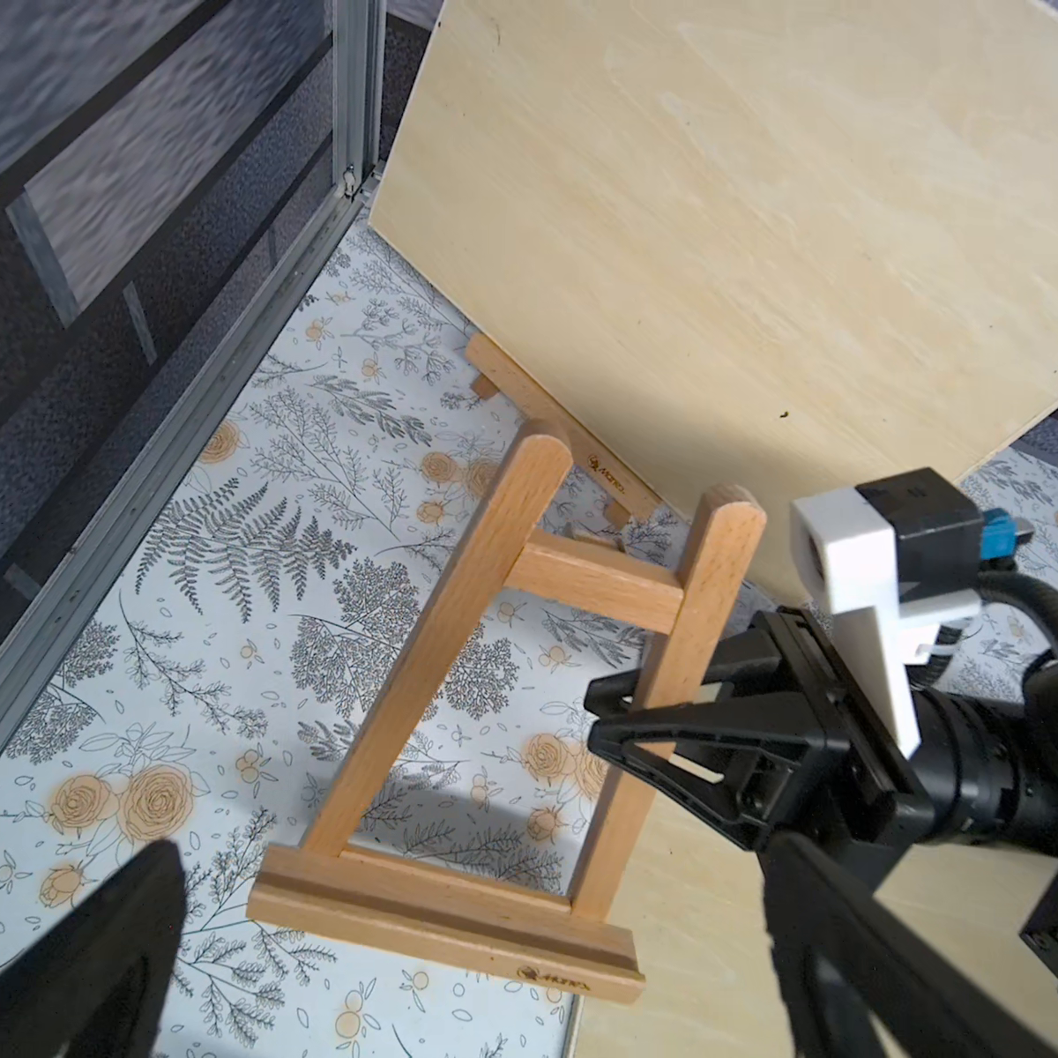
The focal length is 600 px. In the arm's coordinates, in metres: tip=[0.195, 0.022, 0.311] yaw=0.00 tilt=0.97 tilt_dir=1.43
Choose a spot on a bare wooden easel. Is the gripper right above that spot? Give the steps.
Bare wooden easel: at (339, 890)
Spot straight below the gripper: (380, 862)
Offset right in the picture ≈ -0.017 m
Offset up in the picture ≈ -0.010 m
Picture right, in the arm's axes = (cos(yaw), sin(yaw)) = (cos(0.00), sin(0.00)) = (1.000, 0.000)
Picture up, in the arm's axes = (-sin(yaw), cos(yaw)) = (0.000, 1.000)
Move = offset right × picture right + offset up × picture up = -0.017 × (1.000, 0.000) + (-0.010) × (0.000, 1.000) = (-0.017, -0.010) m
Target = tip + move = (0.195, 0.022) + (-0.017, -0.010) = (0.178, 0.012) m
Length of the move = √((-0.017)² + (-0.010)²) = 0.01972 m
Lined up (within 0.02 m)? 0.01972 < 0.02, so yes
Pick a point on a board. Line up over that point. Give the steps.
Board: at (808, 233)
Spot straight below the gripper: (380, 862)
Offset right in the picture ≈ 0.219 m
Offset up in the picture ≈ 0.301 m
Picture right, in the arm's axes = (cos(yaw), sin(yaw)) = (cos(0.00), sin(0.00)) = (1.000, 0.000)
Picture up, in the arm's axes = (-sin(yaw), cos(yaw)) = (0.000, 1.000)
Move = offset right × picture right + offset up × picture up = 0.219 × (1.000, 0.000) + 0.301 × (0.000, 1.000) = (0.219, 0.301) m
Target = tip + move = (0.195, 0.022) + (0.219, 0.301) = (0.414, 0.323) m
Length of the move = √(0.219² + 0.301²) = 0.372 m
Lined up before moving (within 0.02 m)? 0.372 ≥ 0.02, so no
